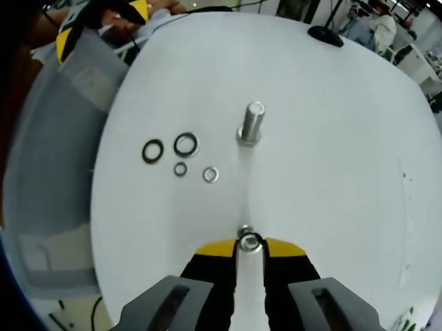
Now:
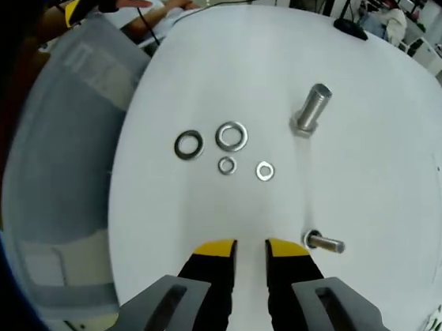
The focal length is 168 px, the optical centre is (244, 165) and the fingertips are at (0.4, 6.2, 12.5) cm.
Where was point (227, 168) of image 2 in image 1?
[181, 172]
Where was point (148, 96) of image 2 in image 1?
[124, 106]
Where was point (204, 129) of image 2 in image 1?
[165, 138]
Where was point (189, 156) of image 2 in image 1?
[153, 160]
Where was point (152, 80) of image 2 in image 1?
[128, 91]
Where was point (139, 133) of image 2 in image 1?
[115, 140]
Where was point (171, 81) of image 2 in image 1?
[144, 93]
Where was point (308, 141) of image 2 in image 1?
[252, 149]
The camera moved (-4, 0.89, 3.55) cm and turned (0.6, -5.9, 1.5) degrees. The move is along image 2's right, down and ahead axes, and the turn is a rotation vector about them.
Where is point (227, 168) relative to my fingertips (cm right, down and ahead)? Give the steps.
Same point in image 1: (181, 172)
Lens distortion: too large to triangulate
Estimated depth ≈ 17.0 cm
Right of the camera = (x - centre x) × depth / focal length = (227 - 244) × 17.0 / 168 = -1.7 cm
Down from the camera = (y - centre y) × depth / focal length = (168 - 165) × 17.0 / 168 = 0.3 cm
From the fingertips = (right, down, depth) - fingertips = (-1.7, 0.3, 17.0) - (0.4, 6.2, 12.5) = (-2.1, -5.9, 4.5) cm
Between the fingers? no
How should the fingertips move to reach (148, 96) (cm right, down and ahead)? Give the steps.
Same point in image 1: (124, 106)
Lens distortion: too large to triangulate
Estimated depth ≈ 20.1 cm
Right of the camera ≈ -14.1 cm
Down from the camera ≈ -10.1 cm
From the fingertips = (right, down, depth) - fingertips = (-14.1, -10.1, 20.1) - (0.4, 6.2, 12.5) = (-14.5, -16.3, 7.6) cm
Between the fingers? no
